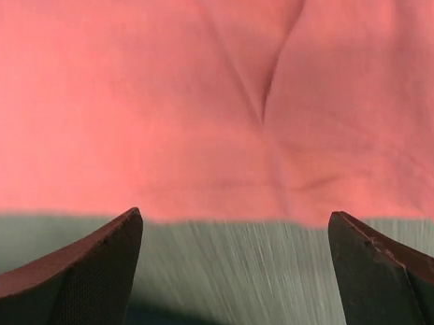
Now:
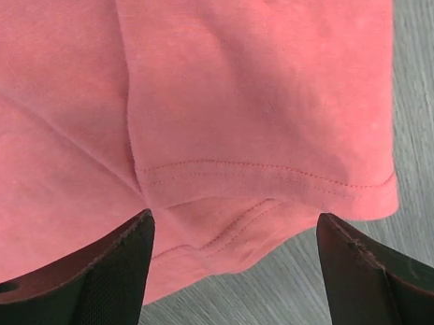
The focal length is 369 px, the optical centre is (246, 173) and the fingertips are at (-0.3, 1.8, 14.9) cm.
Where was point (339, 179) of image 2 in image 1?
out of view
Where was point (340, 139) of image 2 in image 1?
out of view
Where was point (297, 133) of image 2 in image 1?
[427, 120]
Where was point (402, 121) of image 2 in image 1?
out of view
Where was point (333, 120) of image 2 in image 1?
out of view
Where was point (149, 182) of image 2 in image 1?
[274, 113]
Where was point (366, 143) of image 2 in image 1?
out of view
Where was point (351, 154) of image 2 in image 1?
out of view
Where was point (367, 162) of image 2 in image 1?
out of view
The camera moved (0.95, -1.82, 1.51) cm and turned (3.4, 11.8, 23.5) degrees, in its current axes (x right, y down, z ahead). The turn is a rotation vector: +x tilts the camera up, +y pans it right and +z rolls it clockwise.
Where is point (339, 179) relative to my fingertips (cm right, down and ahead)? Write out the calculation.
Same point in image 1: out of view, so can't triangulate
Depth ≈ 15.7 cm
Right of the camera = (x - centre x) * depth / focal length = (339 - 246) * 15.7 / 369 = 4.0 cm
Down from the camera = (y - centre y) * depth / focal length = (179 - 173) * 15.7 / 369 = 0.3 cm
Offset = (right, down, depth) - fingertips = (4.0, 0.3, 15.7) - (-0.3, 1.8, 14.9) = (4.3, -1.5, 0.8) cm
Would the fingertips close on that exact spot? no
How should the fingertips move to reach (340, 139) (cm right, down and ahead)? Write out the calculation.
Same point in image 1: out of view, so can't triangulate
Depth ≈ 14.7 cm
Right of the camera = (x - centre x) * depth / focal length = (340 - 246) * 14.7 / 369 = 3.7 cm
Down from the camera = (y - centre y) * depth / focal length = (139 - 173) * 14.7 / 369 = -1.4 cm
Offset = (right, down, depth) - fingertips = (3.7, -1.4, 14.7) - (-0.3, 1.8, 14.9) = (4.0, -3.2, -0.2) cm
Would the fingertips close on that exact spot? no
